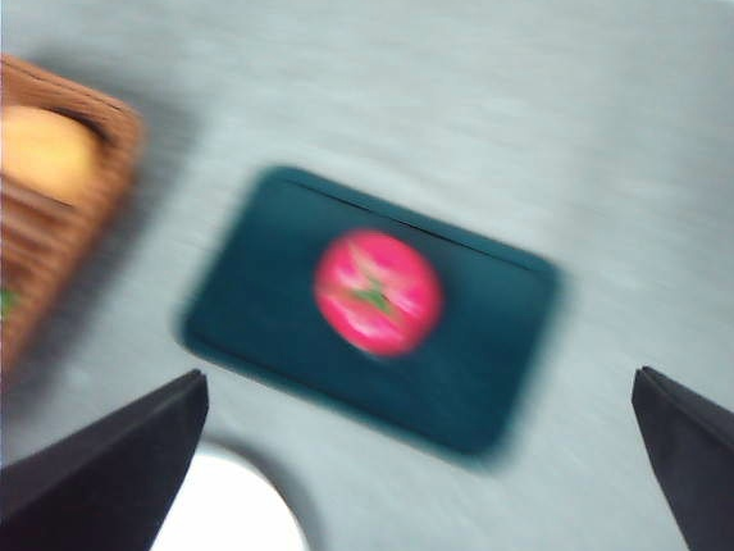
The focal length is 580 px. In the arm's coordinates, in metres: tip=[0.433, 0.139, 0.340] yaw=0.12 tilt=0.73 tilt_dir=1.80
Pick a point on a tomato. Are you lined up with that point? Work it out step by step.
Tomato: pixel (378, 292)
Spot straight below the gripper: (458, 441)
Error right in the picture ≈ -0.048 m
Error up in the picture ≈ 0.087 m
Picture right, in the arm's axes = (cos(yaw), sin(yaw)) = (cos(0.12), sin(0.12)) = (0.993, 0.120)
Picture up, in the arm's axes = (-sin(yaw), cos(yaw)) = (-0.120, 0.993)
Move = error right × picture right + error up × picture up = -0.048 × (0.993, 0.120) + 0.087 × (-0.120, 0.993) = (-0.058, 0.081) m
Target = tip + move = (0.433, 0.139) + (-0.058, 0.081) = (0.375, 0.220) m
Distance to move = √((-0.058)² + 0.081²) = 0.100 m
Lined up (within 0.02 m)? 0.100 ≥ 0.02, so no
